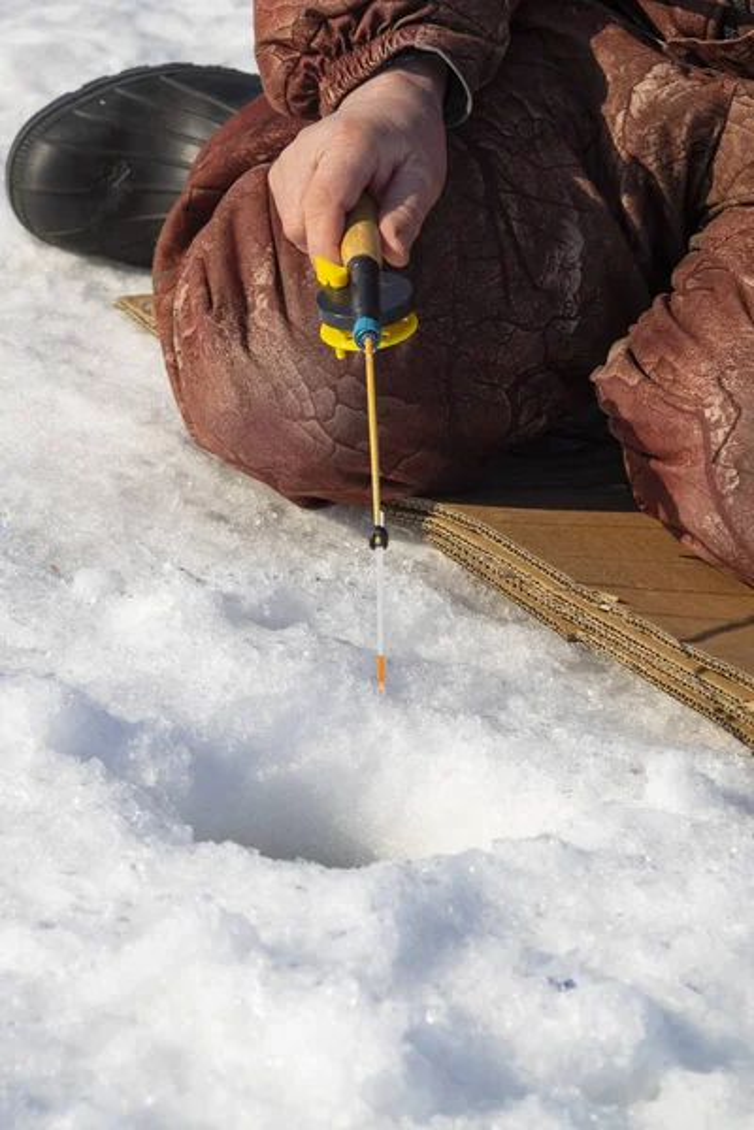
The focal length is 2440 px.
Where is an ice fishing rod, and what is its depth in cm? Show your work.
Location: (366, 332)
Edges: (362, 196), (381, 690)
Size in pixels = √((381 − 362)² + (690 − 196)²) = 494 px
Physical size ≈ 27.0 cm
Distance = focal length × physical size ÷ size in pixels = 2440 × 27.0 ÷ 494 = 133.4 cm
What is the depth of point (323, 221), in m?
1.356
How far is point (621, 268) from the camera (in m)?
1.539
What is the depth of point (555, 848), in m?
1.250
